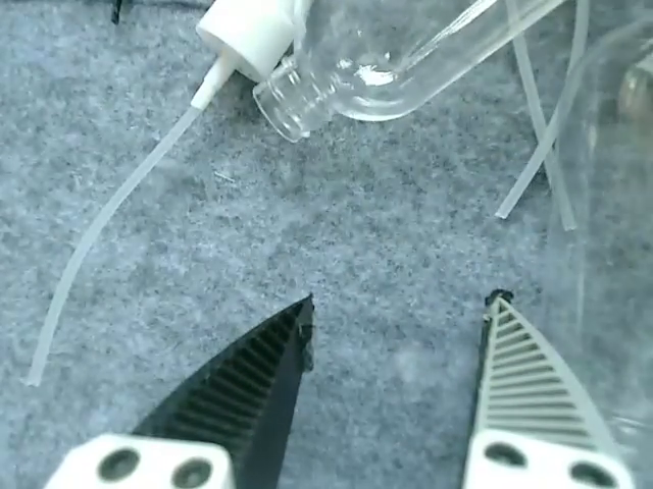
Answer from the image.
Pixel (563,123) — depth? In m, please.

0.127 meters.

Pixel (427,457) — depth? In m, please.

0.130 meters.

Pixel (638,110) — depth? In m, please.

0.124 meters.

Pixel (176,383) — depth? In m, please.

0.142 meters.

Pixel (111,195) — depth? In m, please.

0.147 meters.

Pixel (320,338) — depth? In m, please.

0.136 meters.

